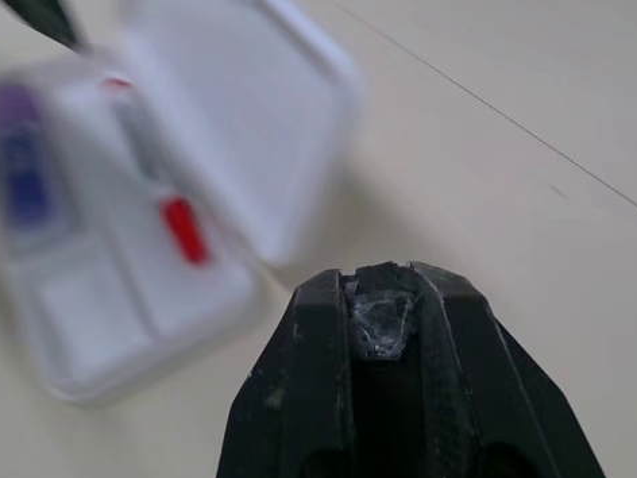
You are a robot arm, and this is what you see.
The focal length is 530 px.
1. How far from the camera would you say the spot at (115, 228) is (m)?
0.229m.
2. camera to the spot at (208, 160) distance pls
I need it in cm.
23.5cm.
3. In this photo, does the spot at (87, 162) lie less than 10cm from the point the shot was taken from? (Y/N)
N.
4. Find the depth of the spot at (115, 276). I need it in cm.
21.7cm.
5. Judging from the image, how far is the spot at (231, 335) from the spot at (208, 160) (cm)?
7.9cm.
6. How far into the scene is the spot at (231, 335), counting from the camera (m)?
0.209m.
